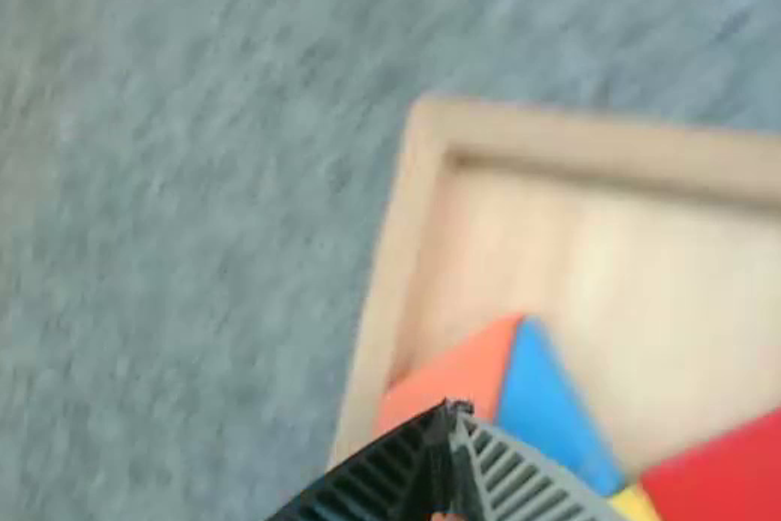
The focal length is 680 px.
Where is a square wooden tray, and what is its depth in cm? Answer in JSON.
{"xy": [711, 275], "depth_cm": 11.6}
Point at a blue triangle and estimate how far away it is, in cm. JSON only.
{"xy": [539, 410], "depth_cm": 12.1}
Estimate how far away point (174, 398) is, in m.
0.182
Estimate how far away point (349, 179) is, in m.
0.157
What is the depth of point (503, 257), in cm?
13.5
